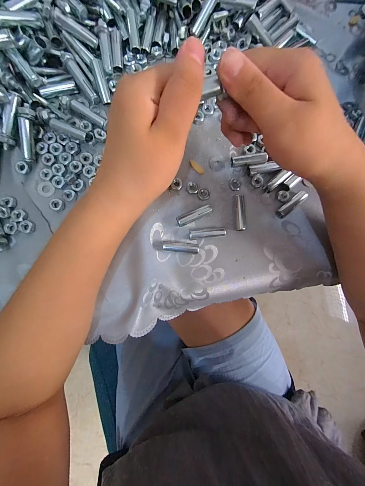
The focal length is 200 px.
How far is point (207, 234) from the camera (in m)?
0.216
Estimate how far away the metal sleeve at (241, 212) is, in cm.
22.5
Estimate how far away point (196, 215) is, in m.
0.217
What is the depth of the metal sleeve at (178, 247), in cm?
21.8
